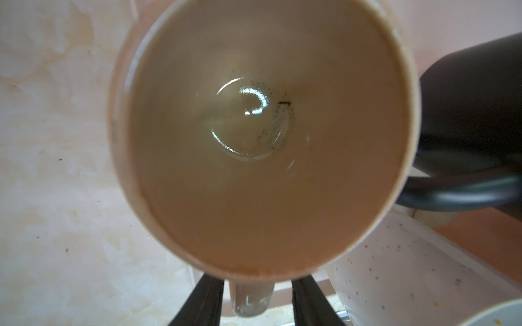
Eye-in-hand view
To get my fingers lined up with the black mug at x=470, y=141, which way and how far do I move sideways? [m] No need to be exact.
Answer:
right 0.10 m
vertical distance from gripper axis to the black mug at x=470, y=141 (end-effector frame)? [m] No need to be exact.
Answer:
up 0.06 m
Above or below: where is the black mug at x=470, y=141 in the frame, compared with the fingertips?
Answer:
above
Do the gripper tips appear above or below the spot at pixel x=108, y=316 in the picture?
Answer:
above
